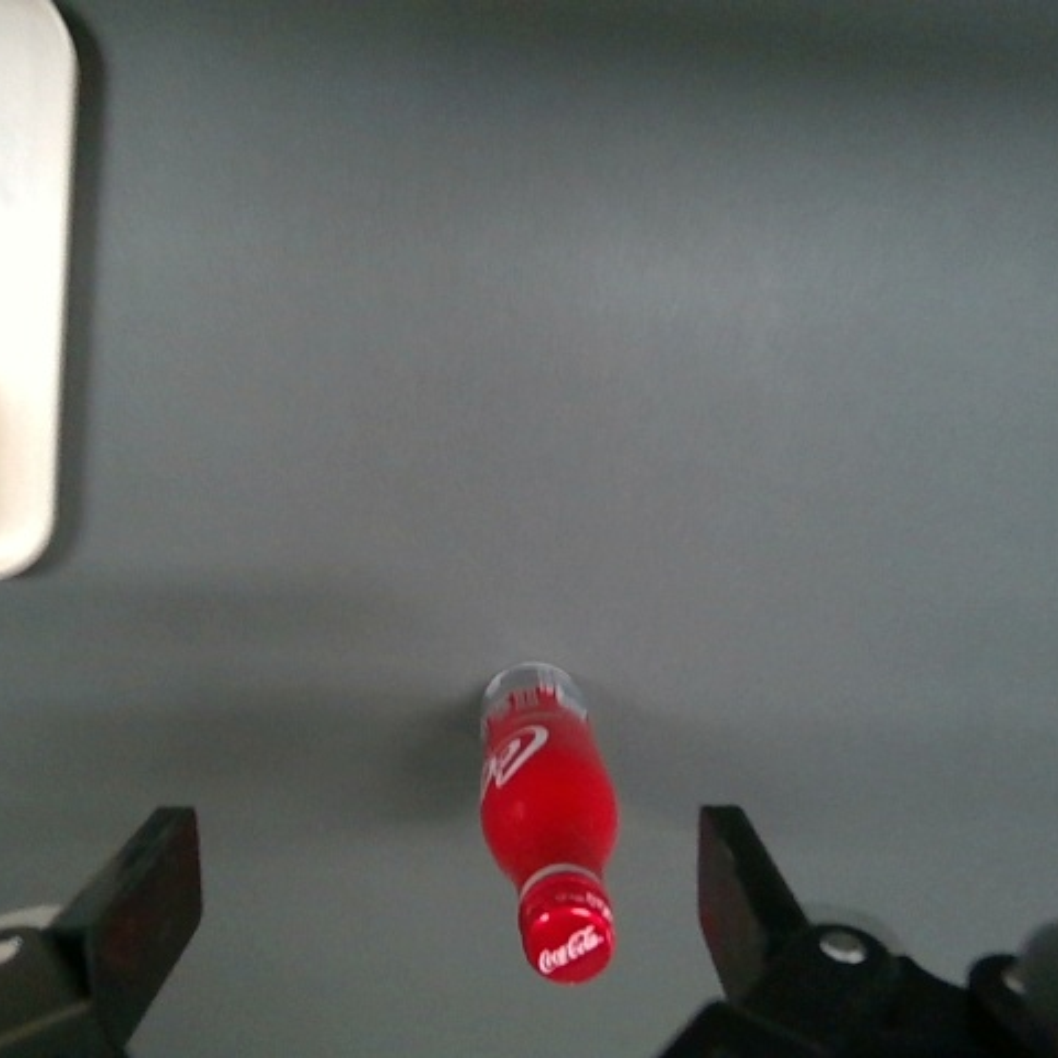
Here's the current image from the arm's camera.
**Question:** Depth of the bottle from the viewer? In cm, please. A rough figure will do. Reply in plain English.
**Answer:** In this image, the depth of the bottle is roughly 28 centimeters.

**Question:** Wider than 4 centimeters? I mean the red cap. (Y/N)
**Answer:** N

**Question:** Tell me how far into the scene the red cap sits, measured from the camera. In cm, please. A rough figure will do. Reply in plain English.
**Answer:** The estimated depth of the red cap from the camera is 24 centimeters.

